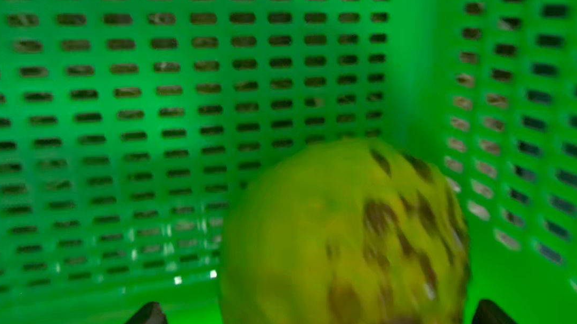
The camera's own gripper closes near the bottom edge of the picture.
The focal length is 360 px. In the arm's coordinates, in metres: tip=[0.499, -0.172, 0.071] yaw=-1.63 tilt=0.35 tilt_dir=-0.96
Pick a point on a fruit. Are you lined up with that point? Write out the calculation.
Fruit: pixel (344, 274)
Going straight down, the gripper lands at: (283, 225)
Offset right in the picture ≈ 0.003 m
Offset up in the picture ≈ 0.021 m (measured parallel to the ground, though from here the point appears below the landing spot)
Picture right, in the arm's axes = (cos(yaw), sin(yaw)) = (cos(-1.63), sin(-1.63)) = (-0.059, -0.998)
Picture up, in the arm's axes = (-sin(yaw), cos(yaw)) = (0.998, -0.059)
Move = offset right * picture right + offset up * picture up = 0.003 * (-0.059, -0.998) + 0.021 * (0.998, -0.059) = (0.021, -0.004) m
Target = tip + move = (0.499, -0.172) + (0.021, -0.004) = (0.520, -0.176) m
Length of the move = sqrt(0.021^2 + (-0.004)^2) = 0.021 m
Lined up (within 0.02 m)? 0.021 >= 0.02, so no
